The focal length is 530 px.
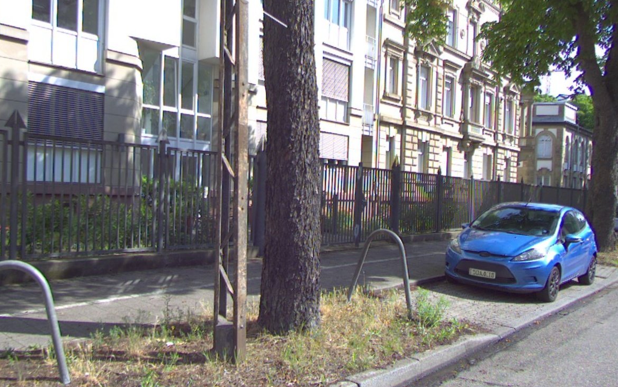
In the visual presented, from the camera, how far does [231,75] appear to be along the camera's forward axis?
13.8 ft

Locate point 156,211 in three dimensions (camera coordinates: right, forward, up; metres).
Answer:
(-2.69, 9.00, -0.31)

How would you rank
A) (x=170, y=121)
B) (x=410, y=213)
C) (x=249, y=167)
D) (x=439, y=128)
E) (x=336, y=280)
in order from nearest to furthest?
1. (x=249, y=167)
2. (x=336, y=280)
3. (x=410, y=213)
4. (x=170, y=121)
5. (x=439, y=128)

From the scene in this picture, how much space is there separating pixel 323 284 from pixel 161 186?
314 centimetres

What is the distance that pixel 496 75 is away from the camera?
17.4 metres

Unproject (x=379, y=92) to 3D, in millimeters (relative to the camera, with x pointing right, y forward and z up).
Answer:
(3203, 25168, 4504)

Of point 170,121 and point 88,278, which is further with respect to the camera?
point 170,121

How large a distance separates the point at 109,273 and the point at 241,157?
4595 millimetres

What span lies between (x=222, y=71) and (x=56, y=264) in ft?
14.9

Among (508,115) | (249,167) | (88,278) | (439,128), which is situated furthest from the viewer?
(508,115)

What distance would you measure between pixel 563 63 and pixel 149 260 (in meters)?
11.0

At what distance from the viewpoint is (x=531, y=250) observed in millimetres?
8653

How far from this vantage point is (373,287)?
8.00m

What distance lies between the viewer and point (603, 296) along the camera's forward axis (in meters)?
9.50

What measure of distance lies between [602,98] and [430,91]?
604 inches

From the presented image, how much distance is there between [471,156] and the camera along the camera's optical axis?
3417 centimetres

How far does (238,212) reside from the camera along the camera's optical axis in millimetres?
4070

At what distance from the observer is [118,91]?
14310mm

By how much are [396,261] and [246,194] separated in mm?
7193

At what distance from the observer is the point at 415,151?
90.9 feet

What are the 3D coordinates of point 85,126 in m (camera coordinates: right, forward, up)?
(-6.06, 13.64, 1.75)

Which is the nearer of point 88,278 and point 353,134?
point 88,278

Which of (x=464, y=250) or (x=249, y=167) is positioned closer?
(x=249, y=167)
